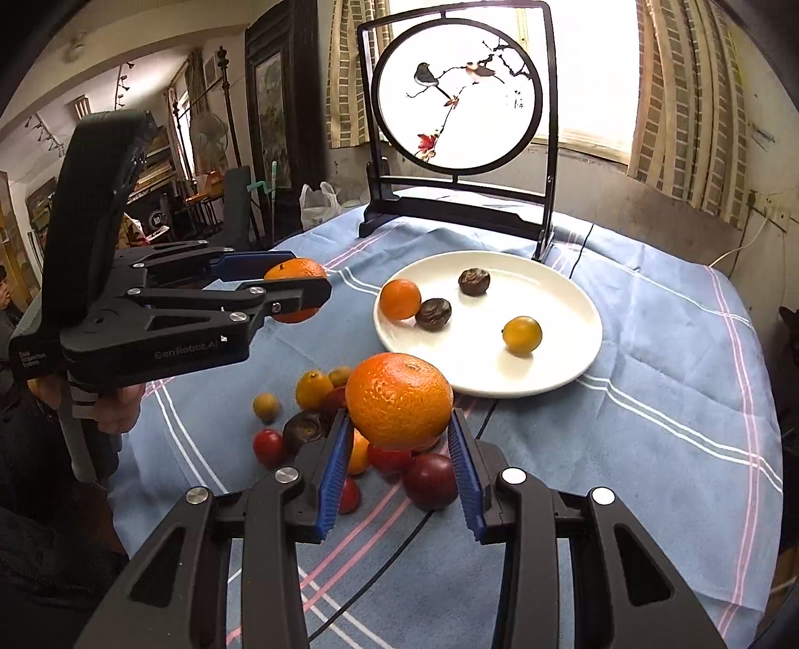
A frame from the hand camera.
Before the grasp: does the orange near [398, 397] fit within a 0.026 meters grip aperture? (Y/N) N
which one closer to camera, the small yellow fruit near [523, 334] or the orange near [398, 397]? orange
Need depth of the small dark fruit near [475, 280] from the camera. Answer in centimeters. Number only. 37.6
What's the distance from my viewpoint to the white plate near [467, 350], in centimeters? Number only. 31.6
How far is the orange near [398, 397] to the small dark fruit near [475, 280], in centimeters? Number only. 29.9
